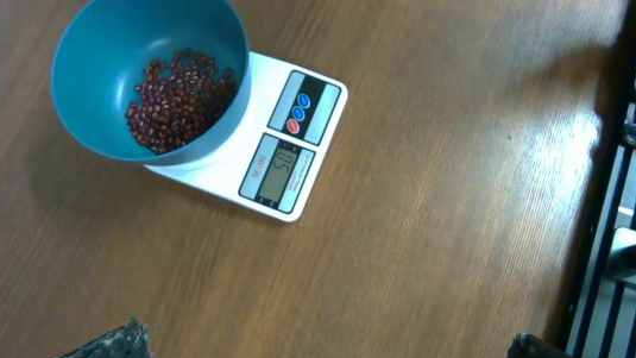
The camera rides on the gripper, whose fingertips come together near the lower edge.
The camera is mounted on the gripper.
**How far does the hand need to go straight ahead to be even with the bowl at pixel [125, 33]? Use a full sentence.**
Measured along the approach axis, the fingertips are short of the bowl at pixel [125, 33] by 0.327 metres.

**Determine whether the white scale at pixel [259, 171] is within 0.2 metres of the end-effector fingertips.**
Nope.

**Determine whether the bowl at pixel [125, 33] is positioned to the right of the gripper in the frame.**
Nope.

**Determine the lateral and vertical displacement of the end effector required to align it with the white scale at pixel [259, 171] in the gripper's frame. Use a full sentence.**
In the gripper's frame, pointing the fingers straight at the white scale at pixel [259, 171] calls for a shift of 0.072 metres to the left and 0.055 metres down.

